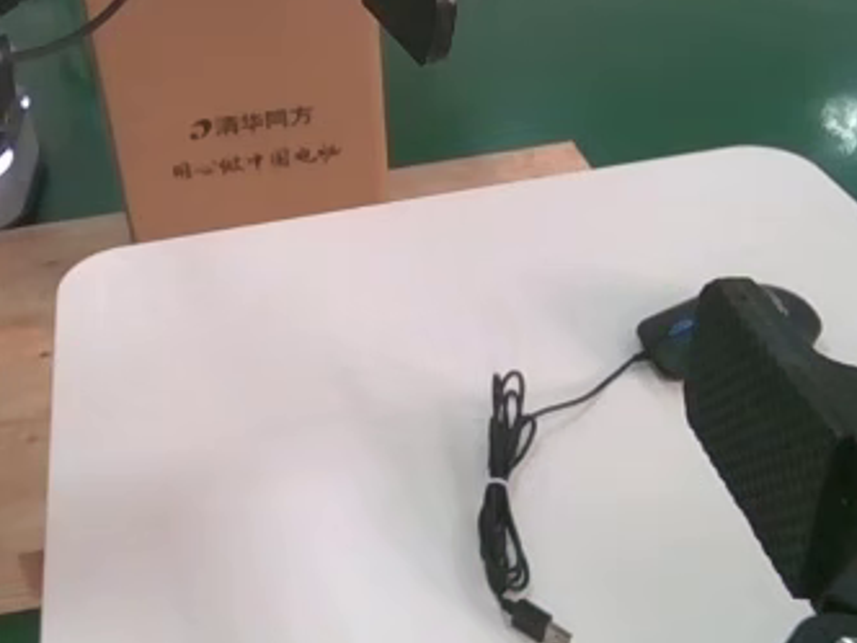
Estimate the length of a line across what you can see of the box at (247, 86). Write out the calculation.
True size ≈ 31.8 cm
Edges: (106, 110), (379, 65)
Size in the image = √((379 − 106)² + (110 − 65)²) = 277 px
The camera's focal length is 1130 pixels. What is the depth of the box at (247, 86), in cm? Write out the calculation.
Distance = focal length × true size ÷ size in the image = 1130 × 31.8 ÷ 277 = 129.7 cm
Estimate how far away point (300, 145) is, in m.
1.353
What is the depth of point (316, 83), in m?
1.306
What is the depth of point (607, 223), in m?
0.701
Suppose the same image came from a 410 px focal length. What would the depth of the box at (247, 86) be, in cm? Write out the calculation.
Distance = focal length × true size ÷ size in the image = 410 × 31.8 ÷ 277 = 47.1 cm
